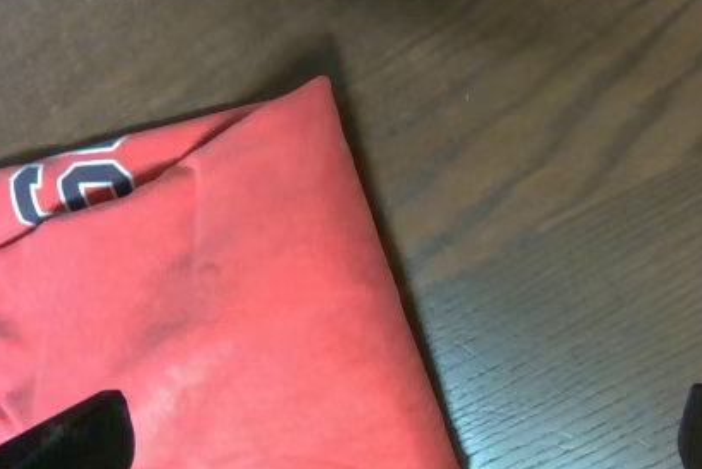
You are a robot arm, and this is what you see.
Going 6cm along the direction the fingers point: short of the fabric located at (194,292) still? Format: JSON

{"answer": true}

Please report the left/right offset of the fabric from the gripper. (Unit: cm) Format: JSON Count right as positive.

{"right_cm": -7.4}

